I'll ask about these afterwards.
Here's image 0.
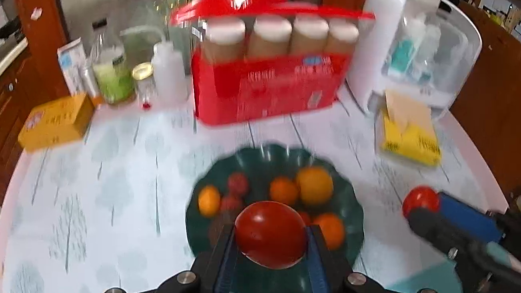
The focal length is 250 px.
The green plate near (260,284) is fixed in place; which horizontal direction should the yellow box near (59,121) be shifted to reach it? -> right
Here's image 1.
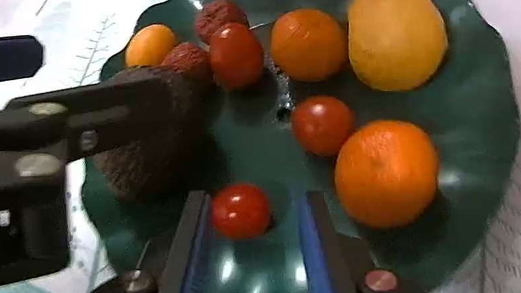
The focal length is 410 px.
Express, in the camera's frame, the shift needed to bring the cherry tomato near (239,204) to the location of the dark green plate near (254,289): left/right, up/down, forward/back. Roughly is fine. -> right 6 mm, down 40 mm, back 4 mm
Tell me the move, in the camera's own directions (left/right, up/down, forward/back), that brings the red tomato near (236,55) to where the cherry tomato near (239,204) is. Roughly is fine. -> right 3 mm, down 70 mm, back 41 mm
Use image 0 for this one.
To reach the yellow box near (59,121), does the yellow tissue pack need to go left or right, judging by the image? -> left
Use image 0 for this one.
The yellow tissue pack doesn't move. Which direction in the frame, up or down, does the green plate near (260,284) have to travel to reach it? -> up
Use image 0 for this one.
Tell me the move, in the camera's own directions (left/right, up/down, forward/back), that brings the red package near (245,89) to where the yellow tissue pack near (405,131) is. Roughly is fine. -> right 282 mm, down 55 mm, forward 22 mm
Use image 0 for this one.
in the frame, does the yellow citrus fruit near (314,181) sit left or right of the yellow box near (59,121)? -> right
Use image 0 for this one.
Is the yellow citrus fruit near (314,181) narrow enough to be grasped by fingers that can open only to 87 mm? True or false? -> true
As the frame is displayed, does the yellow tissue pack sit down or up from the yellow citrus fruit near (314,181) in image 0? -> up
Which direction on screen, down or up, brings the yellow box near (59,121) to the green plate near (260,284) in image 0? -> down
